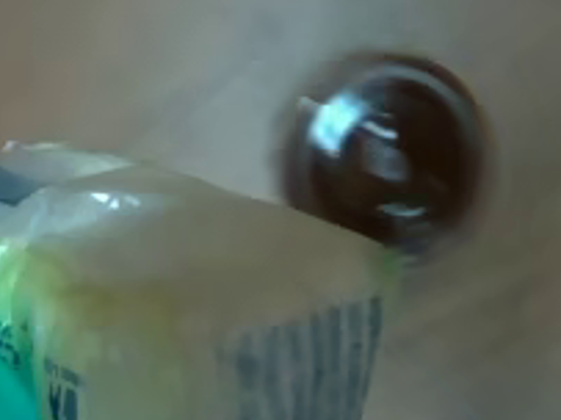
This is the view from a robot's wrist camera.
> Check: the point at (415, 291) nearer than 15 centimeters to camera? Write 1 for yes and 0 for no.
0
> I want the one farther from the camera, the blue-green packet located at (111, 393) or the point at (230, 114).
The point at (230, 114)
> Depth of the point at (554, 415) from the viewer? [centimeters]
Approximately 35.5 centimeters
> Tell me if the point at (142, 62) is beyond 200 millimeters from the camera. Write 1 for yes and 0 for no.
1
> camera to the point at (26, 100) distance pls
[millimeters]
Approximately 368 millimeters
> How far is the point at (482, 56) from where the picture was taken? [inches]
Approximately 13.8 inches
